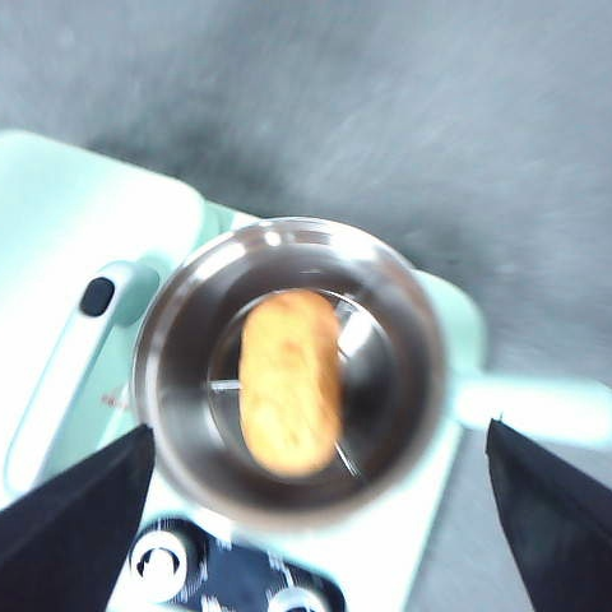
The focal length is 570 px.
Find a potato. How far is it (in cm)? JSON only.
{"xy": [288, 362], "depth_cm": 27.2}
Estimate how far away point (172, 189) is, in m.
0.349
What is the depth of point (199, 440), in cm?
29.2
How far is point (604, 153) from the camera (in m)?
0.426
